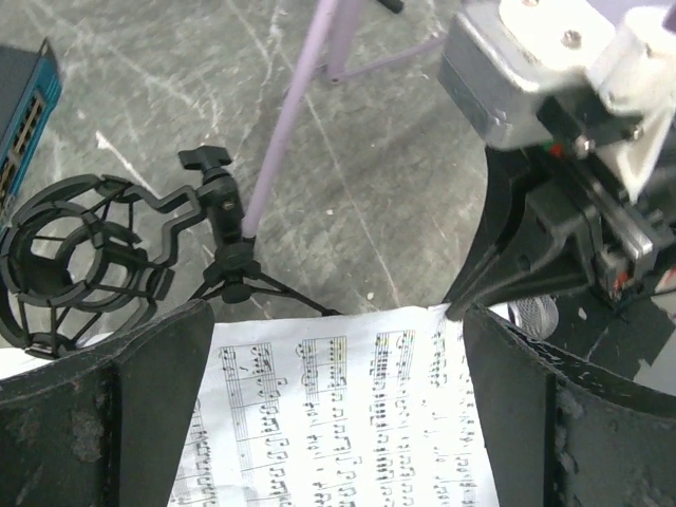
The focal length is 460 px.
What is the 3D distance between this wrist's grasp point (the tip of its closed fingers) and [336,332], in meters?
0.117

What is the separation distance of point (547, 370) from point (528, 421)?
0.043ft

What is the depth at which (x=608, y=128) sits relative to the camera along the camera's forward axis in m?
0.122

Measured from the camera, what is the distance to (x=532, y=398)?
89mm

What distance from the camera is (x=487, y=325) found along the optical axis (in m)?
0.121

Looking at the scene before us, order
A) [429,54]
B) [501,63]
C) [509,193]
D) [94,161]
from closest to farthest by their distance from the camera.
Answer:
[501,63] → [509,193] → [94,161] → [429,54]

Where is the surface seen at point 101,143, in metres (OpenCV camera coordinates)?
(-0.227, -0.106, 0.446)

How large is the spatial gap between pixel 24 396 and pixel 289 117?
311mm

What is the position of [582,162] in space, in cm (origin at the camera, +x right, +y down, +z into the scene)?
(9.1, -3.4, 16.5)

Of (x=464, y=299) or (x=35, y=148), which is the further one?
(x=35, y=148)

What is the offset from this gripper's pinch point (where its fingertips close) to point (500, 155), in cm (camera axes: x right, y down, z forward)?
(6.6, -5.8, 3.2)

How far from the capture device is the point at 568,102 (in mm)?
117

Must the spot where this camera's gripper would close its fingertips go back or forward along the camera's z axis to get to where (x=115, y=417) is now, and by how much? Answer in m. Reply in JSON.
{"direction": "back", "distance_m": 0.058}

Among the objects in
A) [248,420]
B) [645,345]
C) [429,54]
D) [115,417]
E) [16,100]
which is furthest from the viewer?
[429,54]

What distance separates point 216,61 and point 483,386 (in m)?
0.485

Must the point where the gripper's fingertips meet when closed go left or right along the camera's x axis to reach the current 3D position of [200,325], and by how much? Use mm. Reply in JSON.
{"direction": "left", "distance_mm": 41}

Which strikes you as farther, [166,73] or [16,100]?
[166,73]

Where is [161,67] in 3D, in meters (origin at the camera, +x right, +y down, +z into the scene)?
(-0.187, -0.198, 0.489)

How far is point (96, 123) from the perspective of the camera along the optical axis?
452 mm

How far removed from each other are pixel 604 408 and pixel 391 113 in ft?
1.629

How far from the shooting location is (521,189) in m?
0.182

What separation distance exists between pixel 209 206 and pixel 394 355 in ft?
0.451

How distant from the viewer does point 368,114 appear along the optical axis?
1.702ft

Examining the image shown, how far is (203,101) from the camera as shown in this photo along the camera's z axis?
48.3 centimetres

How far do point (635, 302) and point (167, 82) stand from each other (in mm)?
560

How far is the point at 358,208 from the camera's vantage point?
473 mm

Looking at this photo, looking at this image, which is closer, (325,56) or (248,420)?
(248,420)
